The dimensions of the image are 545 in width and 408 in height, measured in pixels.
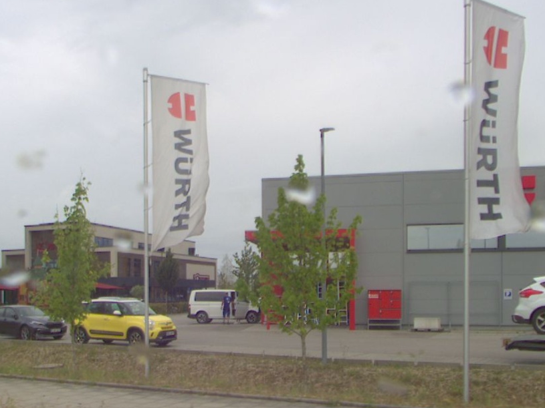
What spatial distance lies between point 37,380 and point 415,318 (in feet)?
66.6

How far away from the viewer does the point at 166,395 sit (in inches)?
350

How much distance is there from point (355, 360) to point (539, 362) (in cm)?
466

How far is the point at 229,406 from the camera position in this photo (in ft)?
26.4

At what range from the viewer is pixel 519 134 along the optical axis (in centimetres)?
1275

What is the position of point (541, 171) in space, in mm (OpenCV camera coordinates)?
(11093, -1152, 29440)

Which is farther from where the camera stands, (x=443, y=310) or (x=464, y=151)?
(x=443, y=310)

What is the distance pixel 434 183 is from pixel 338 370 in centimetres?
1517

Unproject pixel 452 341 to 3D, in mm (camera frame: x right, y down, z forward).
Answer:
(6337, 4747, 23940)

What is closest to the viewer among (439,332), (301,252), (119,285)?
(301,252)

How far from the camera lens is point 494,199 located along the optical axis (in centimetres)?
1224

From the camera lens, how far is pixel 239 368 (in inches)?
692

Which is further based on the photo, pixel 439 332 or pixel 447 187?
pixel 447 187

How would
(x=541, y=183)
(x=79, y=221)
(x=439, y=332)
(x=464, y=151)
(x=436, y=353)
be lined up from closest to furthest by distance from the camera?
(x=464, y=151), (x=79, y=221), (x=436, y=353), (x=439, y=332), (x=541, y=183)

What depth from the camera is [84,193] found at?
17265mm

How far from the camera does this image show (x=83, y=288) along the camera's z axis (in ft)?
54.7

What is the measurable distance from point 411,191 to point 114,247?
44.3 m

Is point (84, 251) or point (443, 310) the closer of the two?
point (84, 251)

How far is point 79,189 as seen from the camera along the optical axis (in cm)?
1721

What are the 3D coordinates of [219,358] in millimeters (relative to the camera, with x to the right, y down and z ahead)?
(-1545, 4325, 18729)

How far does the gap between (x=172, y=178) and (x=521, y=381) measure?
8.73m

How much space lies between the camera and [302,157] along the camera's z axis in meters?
14.5

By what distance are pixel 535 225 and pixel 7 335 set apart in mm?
21755
